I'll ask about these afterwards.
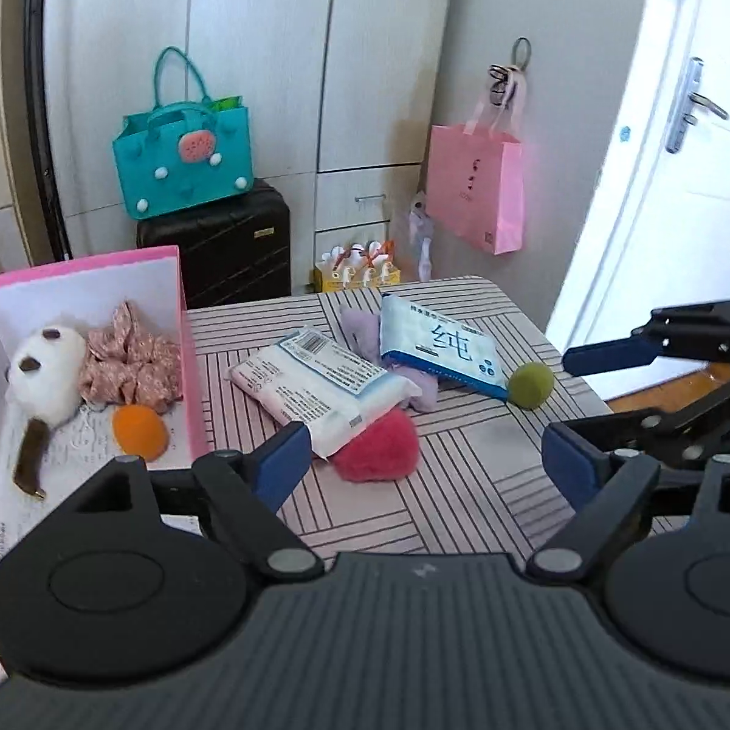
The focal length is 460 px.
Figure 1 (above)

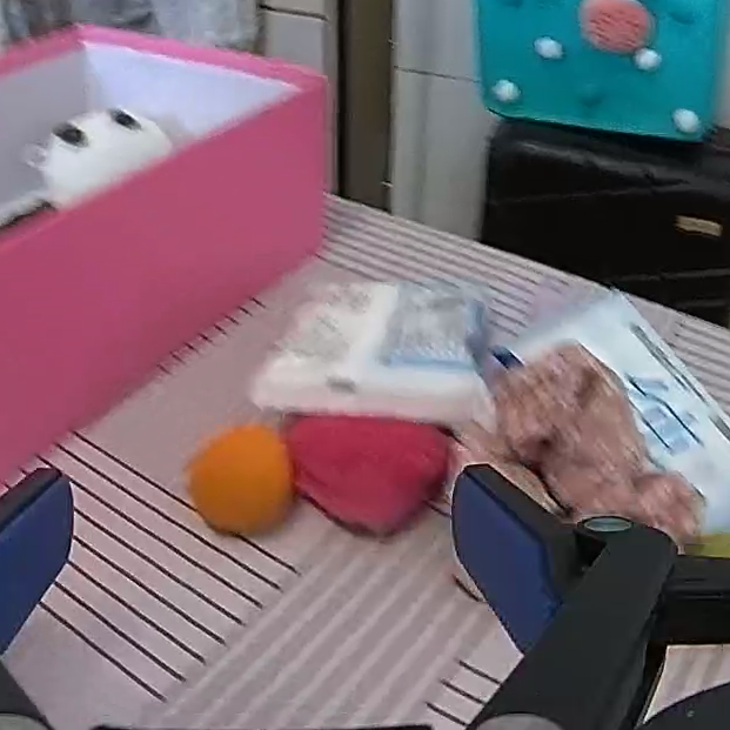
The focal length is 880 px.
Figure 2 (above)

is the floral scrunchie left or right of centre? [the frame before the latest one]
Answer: Left.
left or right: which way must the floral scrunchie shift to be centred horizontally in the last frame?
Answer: Left.
